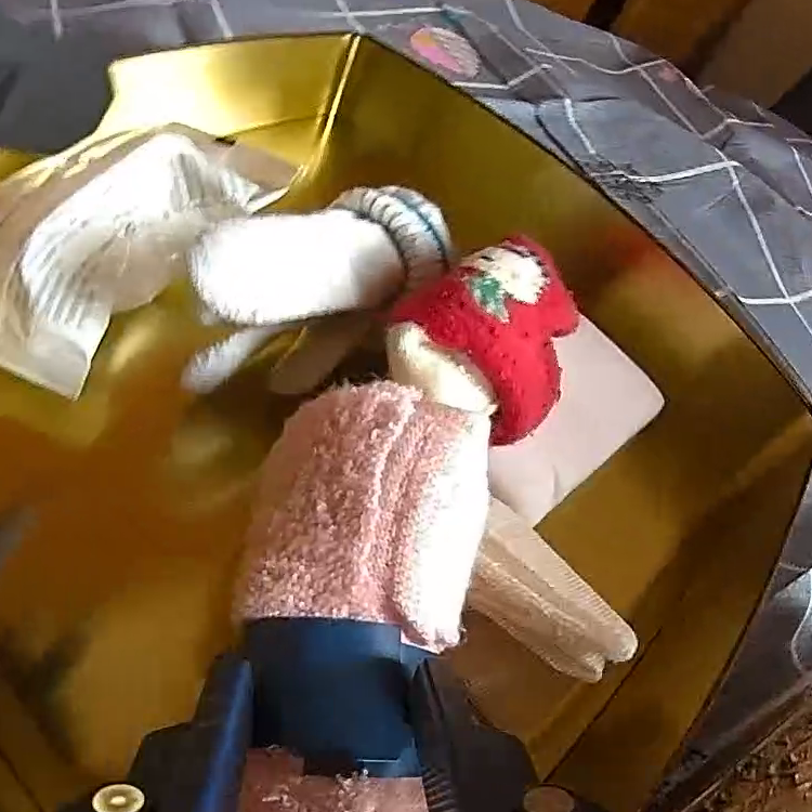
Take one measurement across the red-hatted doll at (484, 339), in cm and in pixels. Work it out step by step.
Actual size ≈ 4.7 cm
Opposite edges: (445, 276), (538, 423)
Size in pixels = √((538 - 445)² + (423 - 276)²) = 174 px
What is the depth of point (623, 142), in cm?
36.6
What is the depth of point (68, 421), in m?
0.19
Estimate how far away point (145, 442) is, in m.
0.19
